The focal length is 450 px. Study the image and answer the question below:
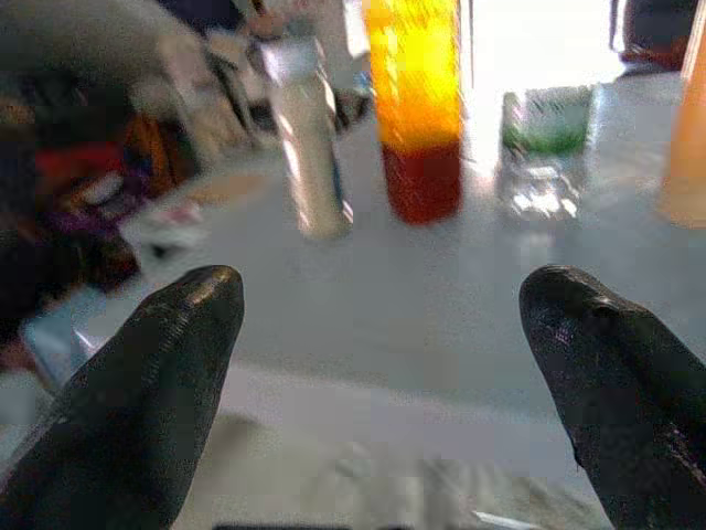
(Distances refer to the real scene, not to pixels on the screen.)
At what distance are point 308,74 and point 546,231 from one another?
205mm

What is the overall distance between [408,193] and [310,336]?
0.474 feet

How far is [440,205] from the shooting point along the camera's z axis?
1.190ft

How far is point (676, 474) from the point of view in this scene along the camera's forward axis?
5.8cm

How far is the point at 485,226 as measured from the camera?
0.35 metres

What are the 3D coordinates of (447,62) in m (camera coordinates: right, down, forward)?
(0.062, -0.141, 0.307)

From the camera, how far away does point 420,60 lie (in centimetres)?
30.1

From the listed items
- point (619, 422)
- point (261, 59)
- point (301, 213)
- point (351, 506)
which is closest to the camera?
point (619, 422)

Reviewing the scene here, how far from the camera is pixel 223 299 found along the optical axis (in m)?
0.09

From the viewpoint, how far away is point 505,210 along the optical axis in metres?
0.37

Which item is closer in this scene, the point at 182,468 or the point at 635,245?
the point at 182,468

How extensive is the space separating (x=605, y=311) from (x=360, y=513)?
0.99 meters

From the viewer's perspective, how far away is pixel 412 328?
262 mm

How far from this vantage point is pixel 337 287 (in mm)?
316

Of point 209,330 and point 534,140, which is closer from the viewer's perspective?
point 209,330

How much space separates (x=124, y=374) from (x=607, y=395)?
0.234 feet

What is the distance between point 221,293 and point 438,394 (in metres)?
0.16

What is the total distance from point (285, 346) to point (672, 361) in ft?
0.75

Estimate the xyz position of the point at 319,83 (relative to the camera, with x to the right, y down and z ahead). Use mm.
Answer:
(-26, -130, 317)

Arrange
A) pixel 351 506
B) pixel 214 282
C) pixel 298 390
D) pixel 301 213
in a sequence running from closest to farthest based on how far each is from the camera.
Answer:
pixel 214 282, pixel 298 390, pixel 301 213, pixel 351 506

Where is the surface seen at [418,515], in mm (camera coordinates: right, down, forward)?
(126, 495, 904)

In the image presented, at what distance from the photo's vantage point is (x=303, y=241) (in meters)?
0.38

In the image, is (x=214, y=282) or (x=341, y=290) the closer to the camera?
(x=214, y=282)
